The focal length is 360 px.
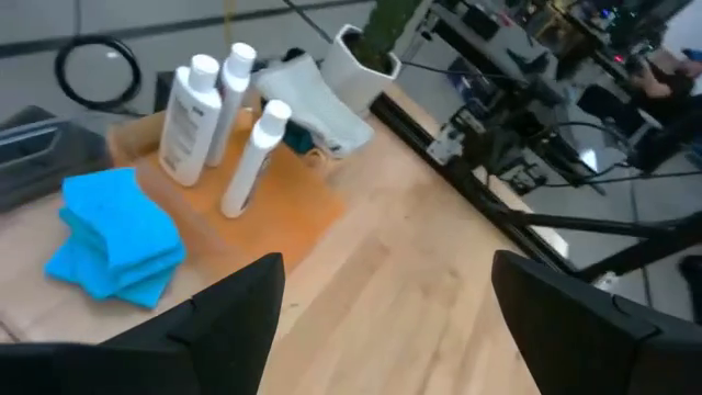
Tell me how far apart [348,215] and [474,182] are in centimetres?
36.5

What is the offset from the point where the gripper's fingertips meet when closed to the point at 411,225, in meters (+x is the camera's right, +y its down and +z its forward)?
(0.098, 0.026, 0.556)

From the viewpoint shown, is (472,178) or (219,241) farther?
(472,178)

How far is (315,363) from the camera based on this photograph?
436 millimetres

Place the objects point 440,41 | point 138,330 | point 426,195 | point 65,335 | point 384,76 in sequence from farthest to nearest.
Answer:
point 440,41 > point 426,195 > point 384,76 > point 65,335 > point 138,330

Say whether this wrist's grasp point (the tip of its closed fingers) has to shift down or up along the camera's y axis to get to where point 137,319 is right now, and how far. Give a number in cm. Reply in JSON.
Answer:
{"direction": "down", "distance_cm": 10.5}

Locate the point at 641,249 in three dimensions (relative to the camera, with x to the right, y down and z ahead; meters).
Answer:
(0.568, 0.096, 0.694)

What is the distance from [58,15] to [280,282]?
1937mm

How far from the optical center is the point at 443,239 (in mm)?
688

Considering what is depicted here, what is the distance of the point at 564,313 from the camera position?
0.246 feet

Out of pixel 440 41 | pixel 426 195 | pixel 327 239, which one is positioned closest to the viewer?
pixel 327 239

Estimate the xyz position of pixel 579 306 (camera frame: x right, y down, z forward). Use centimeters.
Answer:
(4.5, 2.1, 7.0)

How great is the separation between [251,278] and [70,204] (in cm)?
35.2

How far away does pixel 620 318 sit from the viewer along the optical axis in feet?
0.208

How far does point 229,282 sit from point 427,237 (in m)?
0.610

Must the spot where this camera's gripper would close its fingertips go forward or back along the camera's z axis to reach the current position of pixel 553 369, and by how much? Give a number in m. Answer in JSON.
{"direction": "back", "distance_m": 0.030}

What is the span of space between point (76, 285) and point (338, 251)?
0.320 m

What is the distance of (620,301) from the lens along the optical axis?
0.070 meters

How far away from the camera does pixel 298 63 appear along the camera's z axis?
1.815ft

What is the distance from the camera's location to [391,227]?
2.082 ft

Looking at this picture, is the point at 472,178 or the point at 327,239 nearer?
the point at 327,239

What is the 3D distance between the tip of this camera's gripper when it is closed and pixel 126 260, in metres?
0.319

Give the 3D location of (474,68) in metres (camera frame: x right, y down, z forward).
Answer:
(0.365, -0.402, 1.071)

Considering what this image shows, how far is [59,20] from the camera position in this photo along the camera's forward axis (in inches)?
55.89

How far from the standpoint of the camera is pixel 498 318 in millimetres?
645

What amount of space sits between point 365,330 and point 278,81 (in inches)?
14.90

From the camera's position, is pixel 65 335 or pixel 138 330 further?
pixel 65 335
